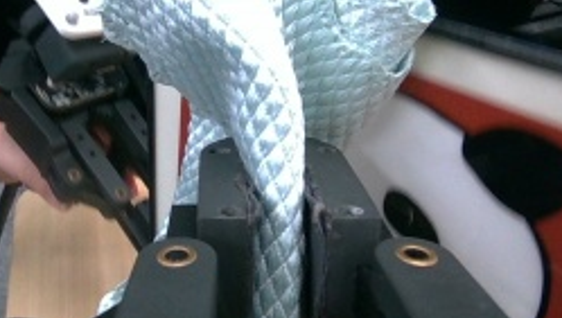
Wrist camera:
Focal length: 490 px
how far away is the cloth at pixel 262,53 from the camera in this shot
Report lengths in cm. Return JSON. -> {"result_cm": 8.1}
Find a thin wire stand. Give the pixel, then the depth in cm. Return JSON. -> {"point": null, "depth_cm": null}
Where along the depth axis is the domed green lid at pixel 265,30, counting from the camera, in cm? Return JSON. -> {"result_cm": null}
